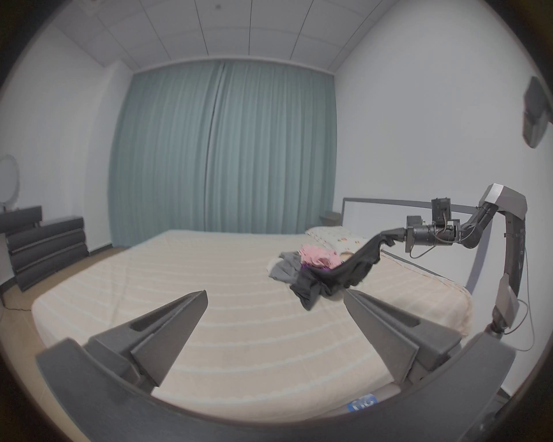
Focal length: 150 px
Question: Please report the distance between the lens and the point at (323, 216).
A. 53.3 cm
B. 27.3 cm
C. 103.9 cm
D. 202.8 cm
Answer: D

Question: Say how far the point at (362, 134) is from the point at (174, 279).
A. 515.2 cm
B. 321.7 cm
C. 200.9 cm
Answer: C

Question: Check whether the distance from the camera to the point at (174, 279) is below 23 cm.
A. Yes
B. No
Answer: B

